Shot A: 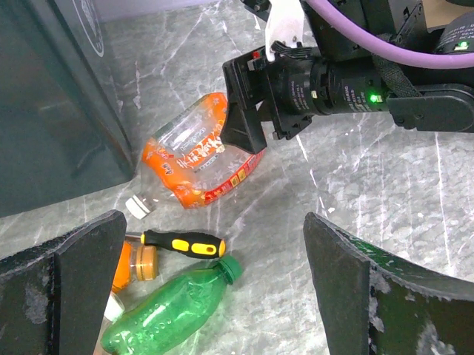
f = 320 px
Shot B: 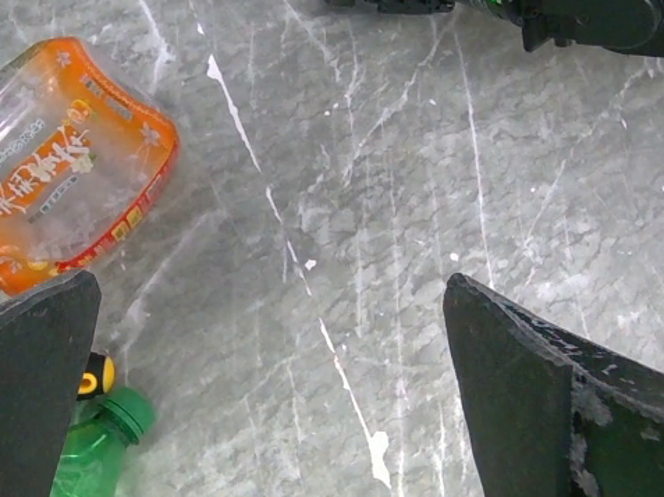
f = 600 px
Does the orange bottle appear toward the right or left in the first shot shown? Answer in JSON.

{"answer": "left"}

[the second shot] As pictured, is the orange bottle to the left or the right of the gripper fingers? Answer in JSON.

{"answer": "left"}

